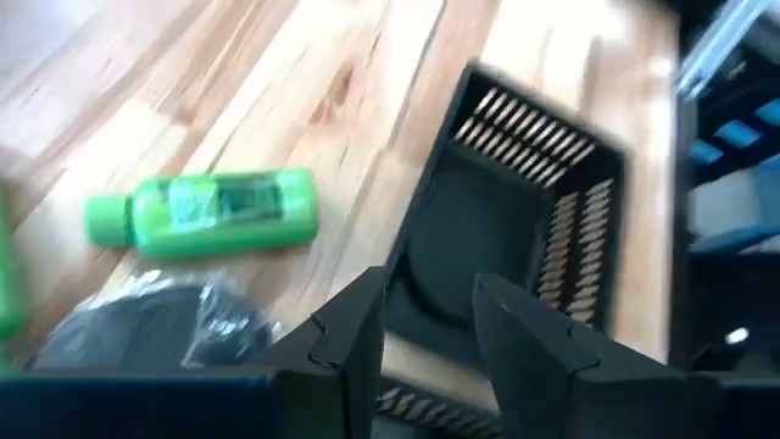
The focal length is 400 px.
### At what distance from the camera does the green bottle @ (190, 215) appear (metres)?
0.175 m

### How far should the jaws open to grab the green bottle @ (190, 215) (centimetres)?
3.7 cm

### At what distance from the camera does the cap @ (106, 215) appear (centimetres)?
16.9 cm

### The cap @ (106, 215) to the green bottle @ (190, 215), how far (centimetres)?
3.4 cm

